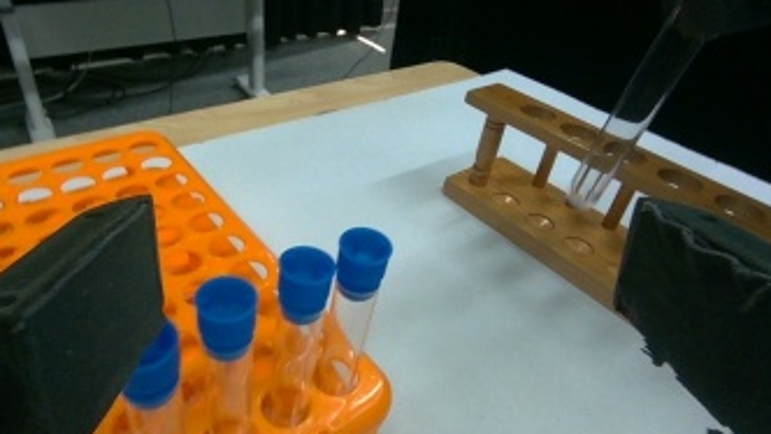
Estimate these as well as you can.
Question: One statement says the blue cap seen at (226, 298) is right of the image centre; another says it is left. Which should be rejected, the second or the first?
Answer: the first

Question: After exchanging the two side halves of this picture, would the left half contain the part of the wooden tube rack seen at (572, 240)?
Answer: yes

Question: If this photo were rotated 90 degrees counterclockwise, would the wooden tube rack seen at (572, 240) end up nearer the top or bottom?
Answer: top

